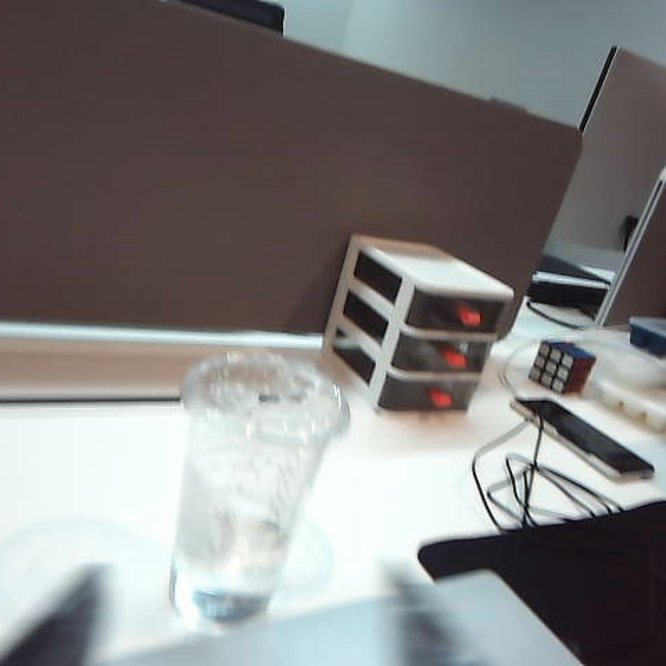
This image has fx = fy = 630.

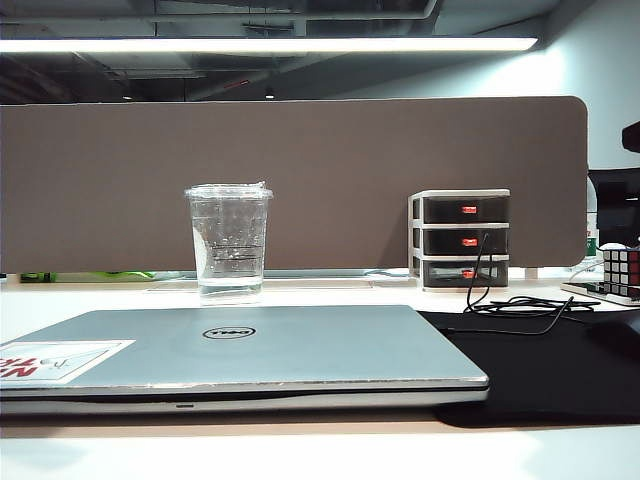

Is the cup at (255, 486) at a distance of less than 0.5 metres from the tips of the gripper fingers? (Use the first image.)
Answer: Yes.
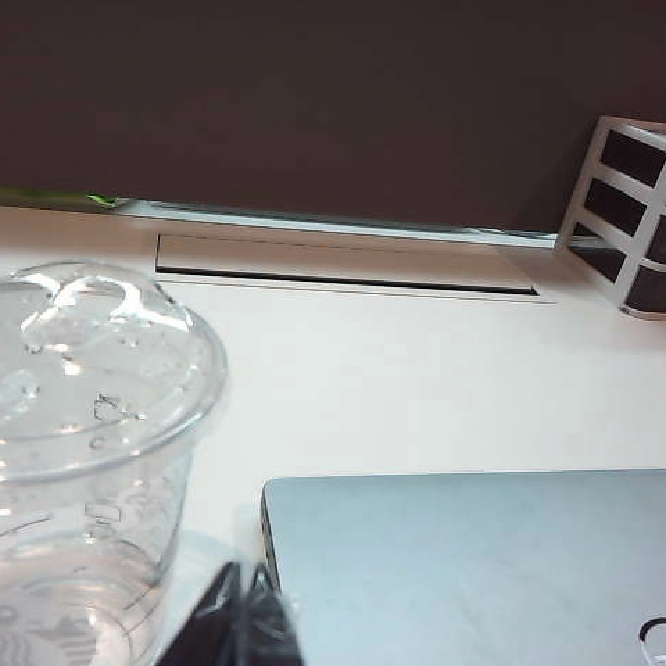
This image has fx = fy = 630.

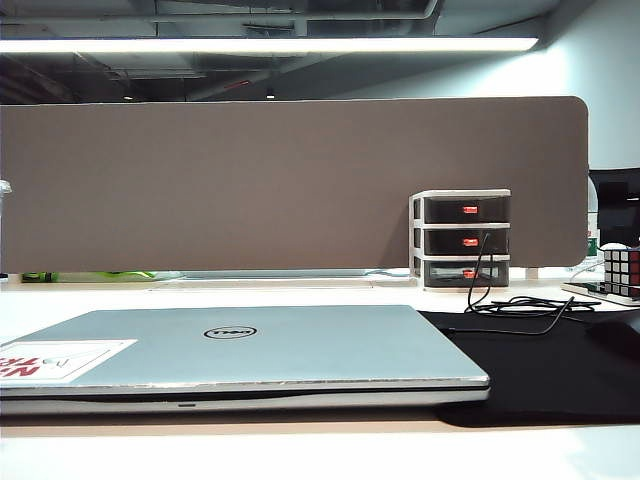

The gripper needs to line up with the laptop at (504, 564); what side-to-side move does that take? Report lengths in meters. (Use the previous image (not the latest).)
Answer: Right by 0.098 metres.
